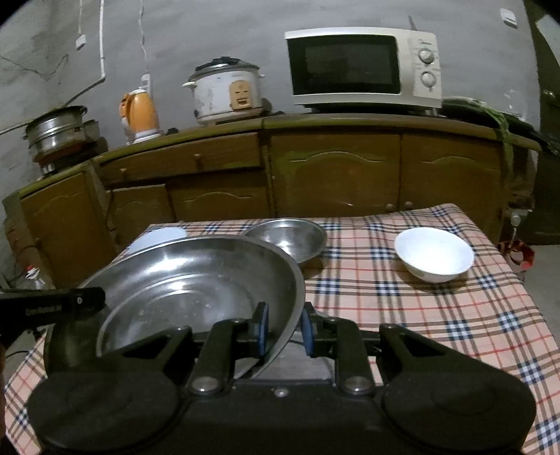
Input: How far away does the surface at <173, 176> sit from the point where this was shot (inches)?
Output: I'd estimate 32.7 inches.
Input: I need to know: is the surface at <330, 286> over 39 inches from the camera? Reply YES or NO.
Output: NO
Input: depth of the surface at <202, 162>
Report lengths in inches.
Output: Somewhere near 29.7 inches.
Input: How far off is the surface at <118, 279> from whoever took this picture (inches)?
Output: Maybe 7.8 inches.
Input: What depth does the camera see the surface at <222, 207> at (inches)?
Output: Roughly 33.3 inches from the viewpoint.
